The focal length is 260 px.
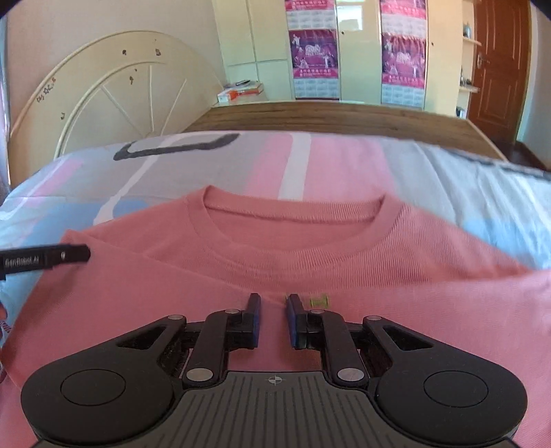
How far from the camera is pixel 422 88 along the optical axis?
160.2cm

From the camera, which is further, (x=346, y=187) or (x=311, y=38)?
(x=311, y=38)

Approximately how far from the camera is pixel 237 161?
0.303 m

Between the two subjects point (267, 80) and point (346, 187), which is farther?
point (267, 80)

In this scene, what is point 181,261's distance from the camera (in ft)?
0.642

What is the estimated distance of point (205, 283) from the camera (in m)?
0.178

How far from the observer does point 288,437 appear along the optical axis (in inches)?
1.60

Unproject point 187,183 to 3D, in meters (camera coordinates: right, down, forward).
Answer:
(-0.104, -0.065, 0.281)

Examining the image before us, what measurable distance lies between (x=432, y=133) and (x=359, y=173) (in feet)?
4.163

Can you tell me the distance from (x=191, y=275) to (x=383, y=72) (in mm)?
2183

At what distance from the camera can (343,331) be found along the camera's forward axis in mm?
79

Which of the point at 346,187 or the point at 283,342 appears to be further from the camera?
the point at 346,187

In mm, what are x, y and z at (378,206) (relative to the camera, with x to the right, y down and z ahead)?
(91, -29, 214)

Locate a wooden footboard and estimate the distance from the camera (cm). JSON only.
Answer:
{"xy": [327, 120], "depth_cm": 129.0}

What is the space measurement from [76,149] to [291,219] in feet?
3.276

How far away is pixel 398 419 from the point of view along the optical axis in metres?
0.041

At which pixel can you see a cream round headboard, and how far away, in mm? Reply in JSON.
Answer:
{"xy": [114, 96], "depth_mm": 846}

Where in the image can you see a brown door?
(499, 65)

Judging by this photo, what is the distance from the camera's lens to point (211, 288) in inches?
6.88

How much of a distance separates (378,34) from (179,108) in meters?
1.592
